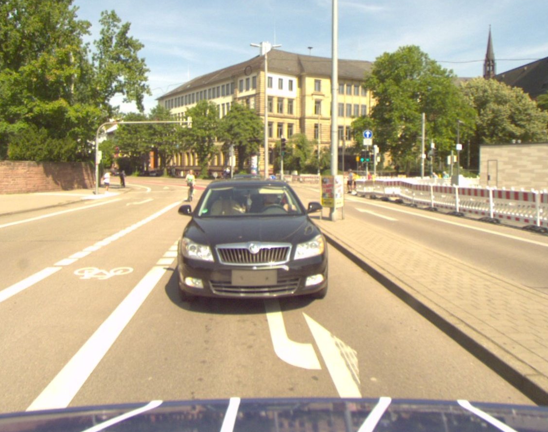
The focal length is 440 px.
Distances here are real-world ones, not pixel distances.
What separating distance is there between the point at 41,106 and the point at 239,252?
104 feet

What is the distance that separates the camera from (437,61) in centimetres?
6644

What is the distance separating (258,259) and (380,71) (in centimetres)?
7123

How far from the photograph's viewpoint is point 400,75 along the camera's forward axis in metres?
66.4

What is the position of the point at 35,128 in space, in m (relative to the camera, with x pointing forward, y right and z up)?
(30.60, -17.49, 6.38)

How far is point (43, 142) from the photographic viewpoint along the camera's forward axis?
102ft

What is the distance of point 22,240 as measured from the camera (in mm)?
11142

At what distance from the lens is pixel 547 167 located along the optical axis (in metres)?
20.1

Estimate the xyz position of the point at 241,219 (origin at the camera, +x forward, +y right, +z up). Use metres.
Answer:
(6.35, -0.49, -0.03)

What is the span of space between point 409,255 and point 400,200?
620 inches

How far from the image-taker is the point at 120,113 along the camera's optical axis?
36102mm

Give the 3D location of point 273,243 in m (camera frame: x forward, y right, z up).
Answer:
(5.13, -0.03, -0.29)

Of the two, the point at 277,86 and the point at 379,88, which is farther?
the point at 277,86

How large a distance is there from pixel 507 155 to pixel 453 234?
37.1 feet

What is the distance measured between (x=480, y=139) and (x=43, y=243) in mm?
73802

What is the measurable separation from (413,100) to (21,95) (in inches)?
2128

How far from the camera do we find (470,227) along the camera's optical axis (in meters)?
14.3

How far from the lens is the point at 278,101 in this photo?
78356 mm

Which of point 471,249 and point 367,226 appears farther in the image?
point 367,226

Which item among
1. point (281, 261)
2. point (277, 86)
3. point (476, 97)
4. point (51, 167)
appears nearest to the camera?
point (281, 261)

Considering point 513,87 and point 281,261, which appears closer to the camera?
point 281,261

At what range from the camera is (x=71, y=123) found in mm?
33391

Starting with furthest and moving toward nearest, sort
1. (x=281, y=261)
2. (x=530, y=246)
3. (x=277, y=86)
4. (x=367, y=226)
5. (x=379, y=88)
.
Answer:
(x=277, y=86) → (x=379, y=88) → (x=367, y=226) → (x=530, y=246) → (x=281, y=261)
